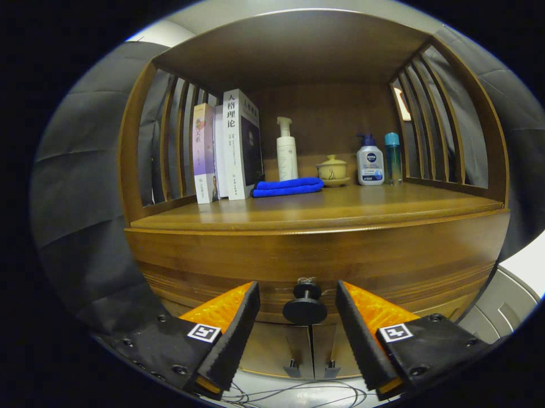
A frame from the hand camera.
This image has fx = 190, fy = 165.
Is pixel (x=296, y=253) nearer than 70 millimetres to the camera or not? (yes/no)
No.
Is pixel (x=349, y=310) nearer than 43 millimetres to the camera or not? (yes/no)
No.
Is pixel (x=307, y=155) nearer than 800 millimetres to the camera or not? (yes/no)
Yes.
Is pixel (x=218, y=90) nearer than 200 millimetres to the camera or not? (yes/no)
No.
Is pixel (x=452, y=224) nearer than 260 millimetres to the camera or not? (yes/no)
Yes.
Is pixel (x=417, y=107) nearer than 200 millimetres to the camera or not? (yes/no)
No.
